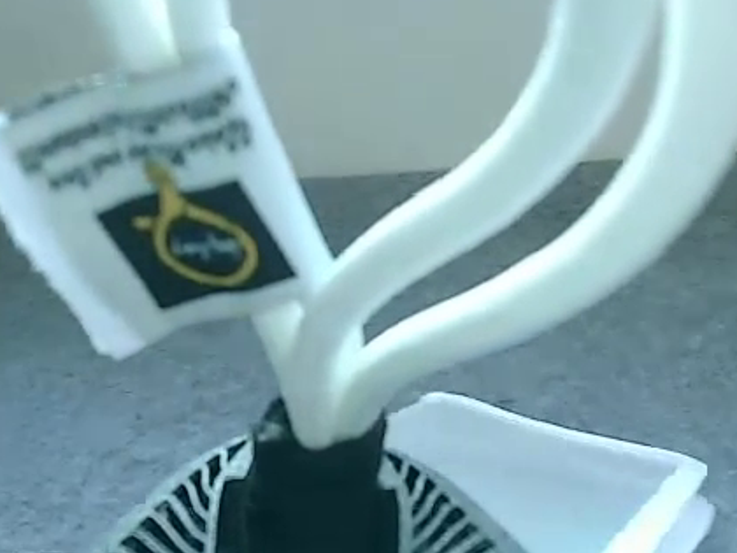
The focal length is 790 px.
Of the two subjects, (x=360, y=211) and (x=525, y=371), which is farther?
(x=360, y=211)

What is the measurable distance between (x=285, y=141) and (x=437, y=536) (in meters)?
0.509

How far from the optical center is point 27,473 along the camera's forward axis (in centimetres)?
40.2

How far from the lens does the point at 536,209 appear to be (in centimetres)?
50.1

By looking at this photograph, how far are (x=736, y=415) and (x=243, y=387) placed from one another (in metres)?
0.240

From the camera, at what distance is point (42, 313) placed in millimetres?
524

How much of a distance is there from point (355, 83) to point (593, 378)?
0.276 metres

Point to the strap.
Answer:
[483, 237]

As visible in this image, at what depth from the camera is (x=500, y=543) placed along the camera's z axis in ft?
0.324

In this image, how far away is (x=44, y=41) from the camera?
579 mm

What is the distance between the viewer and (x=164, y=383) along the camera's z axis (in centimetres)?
43.9

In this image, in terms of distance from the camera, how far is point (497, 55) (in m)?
0.516

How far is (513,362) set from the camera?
1.293 ft

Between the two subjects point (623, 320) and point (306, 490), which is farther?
point (623, 320)

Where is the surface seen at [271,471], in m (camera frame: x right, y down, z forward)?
(-0.014, 0.027, 0.110)

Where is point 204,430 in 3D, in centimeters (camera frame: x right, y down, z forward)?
(-8.4, 7.9, 40.0)

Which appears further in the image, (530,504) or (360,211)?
(360,211)

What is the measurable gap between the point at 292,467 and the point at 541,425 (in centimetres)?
26.3
